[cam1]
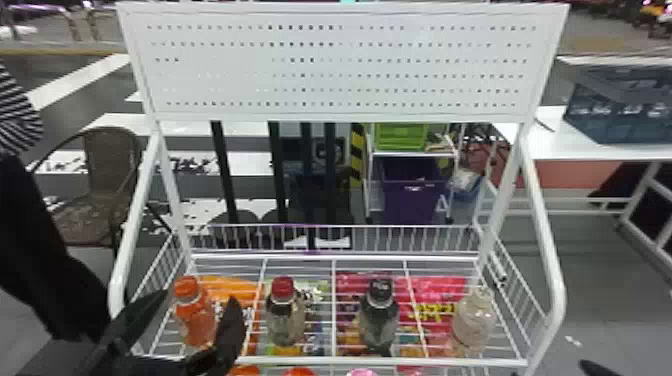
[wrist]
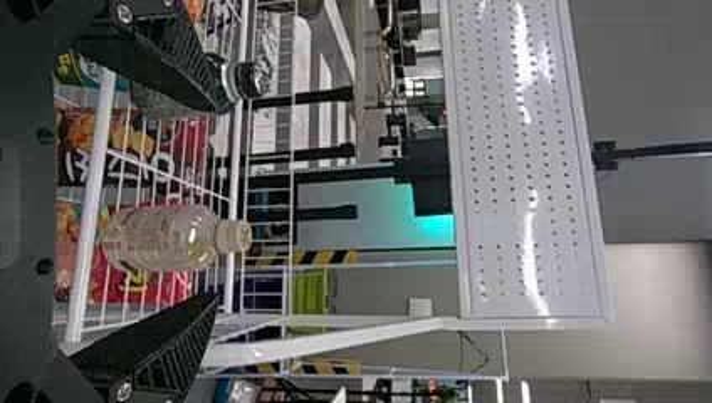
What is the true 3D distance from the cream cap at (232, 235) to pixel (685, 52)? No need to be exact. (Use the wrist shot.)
about 325 cm
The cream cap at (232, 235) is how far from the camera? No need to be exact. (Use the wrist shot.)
about 33 cm
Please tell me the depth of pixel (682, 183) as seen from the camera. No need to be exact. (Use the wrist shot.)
about 219 cm
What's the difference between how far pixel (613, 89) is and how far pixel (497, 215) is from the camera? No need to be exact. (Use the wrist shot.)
about 199 cm
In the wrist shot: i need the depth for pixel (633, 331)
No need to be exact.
about 187 cm
